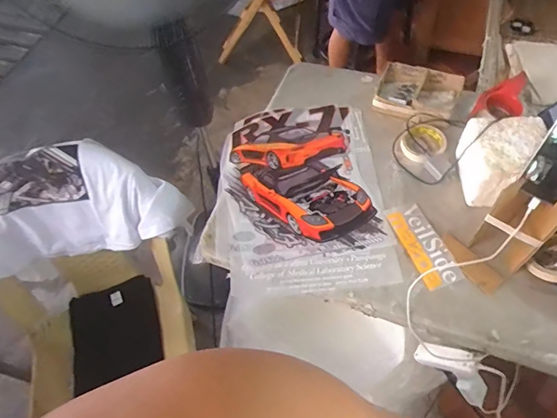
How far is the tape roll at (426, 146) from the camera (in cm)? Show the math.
Opposite edges: (399, 144), (447, 144)
Actual size ≈ 10.5 cm
Apparent size = 447 - 399 = 48 px
Focal length ≈ 430 px
Distance from the camera = focal length * actual size / apparent size = 430 * 10.5 / 48 = 94.1 cm
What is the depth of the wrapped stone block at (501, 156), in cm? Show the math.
Opposite edges: (458, 140), (543, 140)
Actual size ≈ 17.0 cm
Apparent size = 543 - 458 = 85 px
Distance from the camera = focal length * actual size / apparent size = 430 * 17.0 / 85 = 86.0 cm
